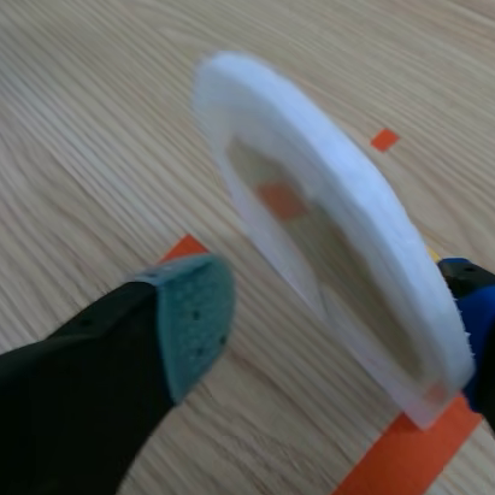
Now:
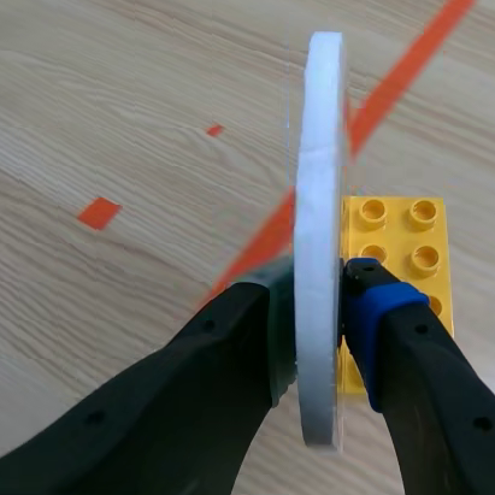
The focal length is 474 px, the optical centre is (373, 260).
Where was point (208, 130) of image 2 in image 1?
[374, 138]
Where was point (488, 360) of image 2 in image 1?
out of view
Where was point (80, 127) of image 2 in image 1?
[181, 105]
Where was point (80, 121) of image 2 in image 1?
[183, 95]
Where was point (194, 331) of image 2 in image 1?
on the gripper
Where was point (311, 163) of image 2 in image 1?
moved
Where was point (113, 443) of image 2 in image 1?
on the gripper
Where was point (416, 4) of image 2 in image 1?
out of view
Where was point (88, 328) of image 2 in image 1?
[134, 488]
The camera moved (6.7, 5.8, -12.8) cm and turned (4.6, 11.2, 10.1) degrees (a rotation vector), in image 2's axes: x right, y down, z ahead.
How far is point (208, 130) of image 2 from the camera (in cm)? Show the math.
Same point in image 1: (374, 138)
Lens distortion: small
Corrected for the turn = (374, 138) rotated by (-4.6, -11.2, -10.1) degrees = (263, 185)
Parallax in x = 263 - 208 = 55 px
Pixels from centre = 263 - 373 = -110 px
Depth = (focal length · move right - pixels from centre · move ahead) / parallax = (474 · 6.7 - (-110) · (-12.8)) / 55 = (3175.8 - 1408) / 55 = 1767.8 / 55 = 32.1 cm
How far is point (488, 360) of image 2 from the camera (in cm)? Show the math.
Same point in image 1: out of view, so can't triangulate
Estimated depth ≈ 24.5 cm
